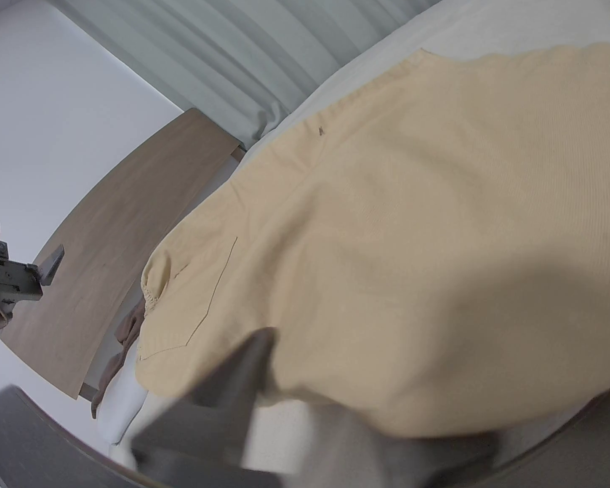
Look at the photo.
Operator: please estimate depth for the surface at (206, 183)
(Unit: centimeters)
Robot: 106.1 centimeters.
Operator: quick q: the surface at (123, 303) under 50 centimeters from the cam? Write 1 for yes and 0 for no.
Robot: 0
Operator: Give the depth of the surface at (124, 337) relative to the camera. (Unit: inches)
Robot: 15.3 inches.
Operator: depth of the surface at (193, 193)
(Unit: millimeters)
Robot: 1002 millimeters.
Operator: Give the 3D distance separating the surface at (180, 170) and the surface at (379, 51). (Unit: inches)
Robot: 40.0 inches.
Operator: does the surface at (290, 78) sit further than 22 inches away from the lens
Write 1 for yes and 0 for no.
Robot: 1
